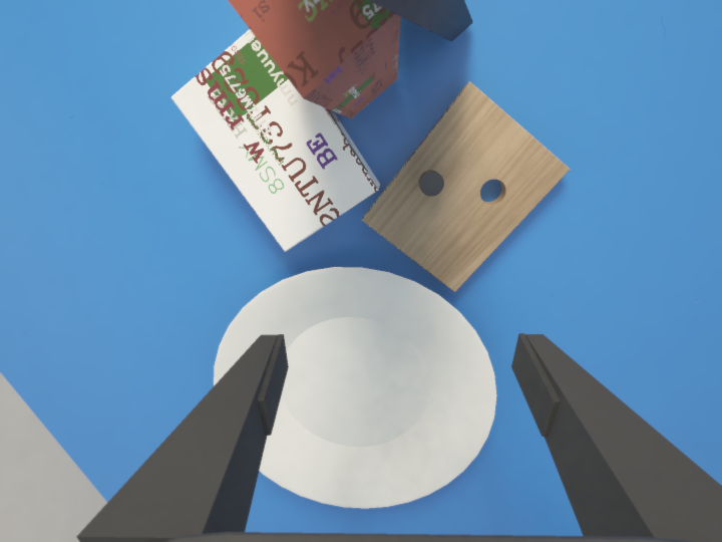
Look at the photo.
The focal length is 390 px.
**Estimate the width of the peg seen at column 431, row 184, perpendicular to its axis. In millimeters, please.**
13

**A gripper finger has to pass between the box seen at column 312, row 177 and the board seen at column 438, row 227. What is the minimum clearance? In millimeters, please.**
4

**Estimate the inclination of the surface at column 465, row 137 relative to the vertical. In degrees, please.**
90

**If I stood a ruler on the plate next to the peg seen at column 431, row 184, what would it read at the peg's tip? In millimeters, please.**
10

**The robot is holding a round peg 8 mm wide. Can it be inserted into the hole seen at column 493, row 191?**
Yes.

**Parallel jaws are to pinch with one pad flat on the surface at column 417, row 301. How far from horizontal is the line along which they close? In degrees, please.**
65

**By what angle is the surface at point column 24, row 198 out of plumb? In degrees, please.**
90

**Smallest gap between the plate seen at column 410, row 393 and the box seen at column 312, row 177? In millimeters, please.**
17

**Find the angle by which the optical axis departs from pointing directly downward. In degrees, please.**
19

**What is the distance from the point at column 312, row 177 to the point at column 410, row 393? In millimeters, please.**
163

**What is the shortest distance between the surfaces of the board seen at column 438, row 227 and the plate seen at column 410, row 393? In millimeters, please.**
12

